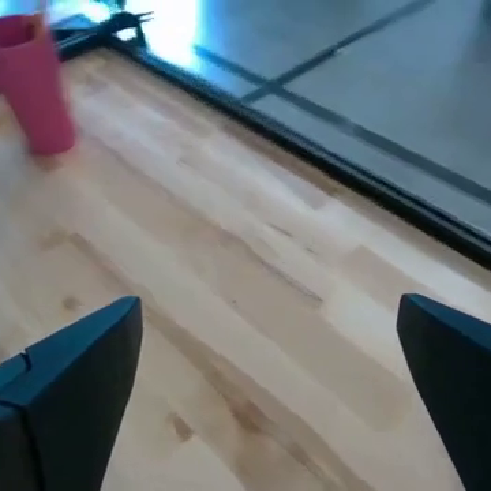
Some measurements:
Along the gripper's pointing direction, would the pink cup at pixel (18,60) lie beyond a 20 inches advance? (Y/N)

N

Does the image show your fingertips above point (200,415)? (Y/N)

Y

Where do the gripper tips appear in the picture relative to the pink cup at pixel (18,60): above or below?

below

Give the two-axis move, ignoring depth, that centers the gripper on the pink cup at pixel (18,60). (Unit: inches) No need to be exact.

9 inches left and 3 inches up

